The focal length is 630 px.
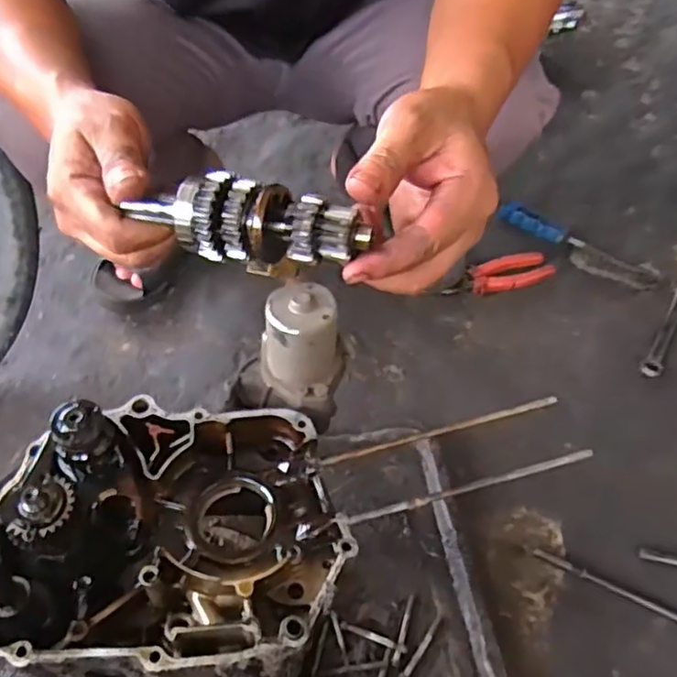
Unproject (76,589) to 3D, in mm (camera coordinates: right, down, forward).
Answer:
(-167, 160, 379)

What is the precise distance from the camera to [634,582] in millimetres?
637

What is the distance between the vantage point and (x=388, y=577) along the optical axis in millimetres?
619

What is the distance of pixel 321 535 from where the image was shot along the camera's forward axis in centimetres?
41.0

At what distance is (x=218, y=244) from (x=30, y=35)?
0.251m

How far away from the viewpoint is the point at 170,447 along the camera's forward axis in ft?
1.383

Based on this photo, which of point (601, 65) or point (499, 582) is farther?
point (601, 65)

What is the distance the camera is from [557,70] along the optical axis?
1223 mm

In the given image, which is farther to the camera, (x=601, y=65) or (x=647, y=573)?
(x=601, y=65)

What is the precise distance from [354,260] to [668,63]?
1.176 meters

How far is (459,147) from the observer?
0.334 meters

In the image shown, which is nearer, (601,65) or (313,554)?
(313,554)

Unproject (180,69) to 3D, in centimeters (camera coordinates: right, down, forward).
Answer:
(-15.1, -25.3, 60.6)

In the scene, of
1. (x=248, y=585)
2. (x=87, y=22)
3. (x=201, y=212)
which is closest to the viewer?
(x=201, y=212)

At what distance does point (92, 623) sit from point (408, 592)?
0.336 metres

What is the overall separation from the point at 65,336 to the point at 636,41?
117.8cm

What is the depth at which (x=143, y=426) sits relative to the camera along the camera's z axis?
1.418 feet

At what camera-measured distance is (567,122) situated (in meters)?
1.119

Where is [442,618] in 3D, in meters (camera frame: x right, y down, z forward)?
(0.100, 0.271, 0.596)

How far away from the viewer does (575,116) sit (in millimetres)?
1136

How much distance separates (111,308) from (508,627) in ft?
2.087

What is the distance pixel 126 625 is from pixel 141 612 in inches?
0.45

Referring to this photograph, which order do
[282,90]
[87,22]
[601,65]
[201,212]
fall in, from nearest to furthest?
[201,212] → [87,22] → [282,90] → [601,65]
